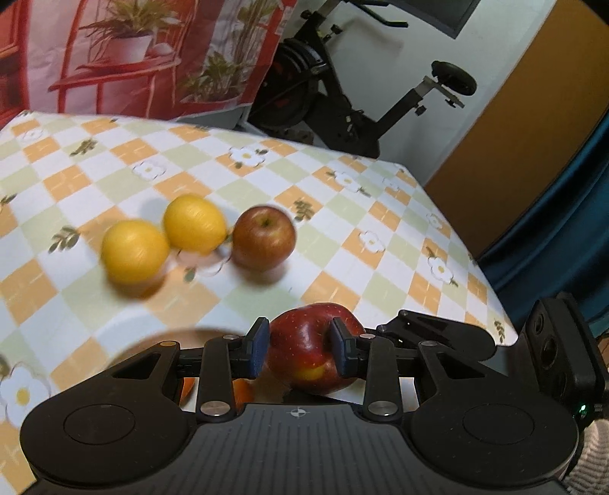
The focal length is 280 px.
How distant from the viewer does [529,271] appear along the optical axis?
24.99 inches

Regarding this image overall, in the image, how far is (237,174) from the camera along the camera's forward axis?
0.38 metres

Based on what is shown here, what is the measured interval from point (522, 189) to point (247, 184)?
32.91 inches

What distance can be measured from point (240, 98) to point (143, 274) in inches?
46.56

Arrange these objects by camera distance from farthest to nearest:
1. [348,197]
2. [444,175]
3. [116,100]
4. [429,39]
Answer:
[429,39] > [444,175] > [116,100] > [348,197]

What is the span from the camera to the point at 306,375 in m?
0.15

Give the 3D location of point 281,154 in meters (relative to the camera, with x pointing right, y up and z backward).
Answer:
(-0.031, 0.173, -0.460)

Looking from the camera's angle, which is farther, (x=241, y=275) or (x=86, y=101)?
(x=86, y=101)

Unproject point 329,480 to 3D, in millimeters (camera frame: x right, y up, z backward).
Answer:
(5, -39, -39)

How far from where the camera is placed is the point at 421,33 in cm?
96.4

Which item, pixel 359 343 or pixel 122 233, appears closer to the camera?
pixel 359 343

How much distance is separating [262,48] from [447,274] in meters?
1.13

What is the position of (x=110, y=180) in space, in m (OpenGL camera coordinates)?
(-0.230, 0.094, -0.284)

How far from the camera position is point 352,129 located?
114.0cm

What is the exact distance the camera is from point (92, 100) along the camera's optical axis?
553 millimetres

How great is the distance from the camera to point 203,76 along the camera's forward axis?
2.820 feet

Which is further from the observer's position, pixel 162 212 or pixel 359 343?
pixel 162 212

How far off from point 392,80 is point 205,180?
1.28 meters

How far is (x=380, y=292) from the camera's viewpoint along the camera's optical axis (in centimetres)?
34.2

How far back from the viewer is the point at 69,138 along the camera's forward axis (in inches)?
11.55

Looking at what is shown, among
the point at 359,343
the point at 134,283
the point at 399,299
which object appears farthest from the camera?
the point at 399,299

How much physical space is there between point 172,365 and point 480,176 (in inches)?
37.46

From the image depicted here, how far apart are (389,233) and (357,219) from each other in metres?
0.06
